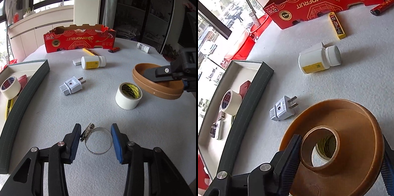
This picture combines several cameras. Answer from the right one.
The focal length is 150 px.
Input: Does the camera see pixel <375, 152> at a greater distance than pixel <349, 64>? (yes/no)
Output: No
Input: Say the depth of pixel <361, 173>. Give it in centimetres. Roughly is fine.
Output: 8
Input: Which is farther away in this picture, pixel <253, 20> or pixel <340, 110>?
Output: pixel <253, 20>
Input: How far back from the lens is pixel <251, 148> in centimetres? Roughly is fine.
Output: 28
